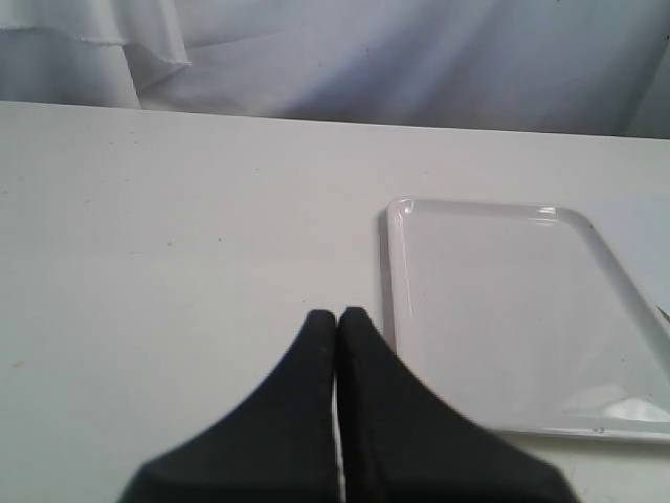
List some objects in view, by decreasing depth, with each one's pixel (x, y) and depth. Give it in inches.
- white curtain: [577, 66], 31.7 in
- white plastic tray: [518, 318], 15.2 in

